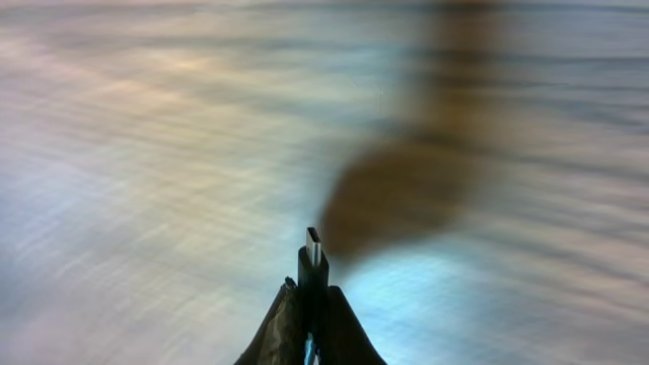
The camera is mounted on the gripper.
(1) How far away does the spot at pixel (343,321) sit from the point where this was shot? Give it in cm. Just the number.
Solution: 6.9
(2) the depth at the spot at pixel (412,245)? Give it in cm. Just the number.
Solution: 9.6
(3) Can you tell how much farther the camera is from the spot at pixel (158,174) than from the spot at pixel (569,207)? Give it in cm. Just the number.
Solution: 3.1
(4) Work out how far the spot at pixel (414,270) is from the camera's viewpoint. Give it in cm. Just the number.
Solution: 9.9
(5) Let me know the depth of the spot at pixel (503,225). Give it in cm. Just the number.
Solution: 8.6
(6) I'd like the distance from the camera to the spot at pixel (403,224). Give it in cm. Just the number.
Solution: 9.4
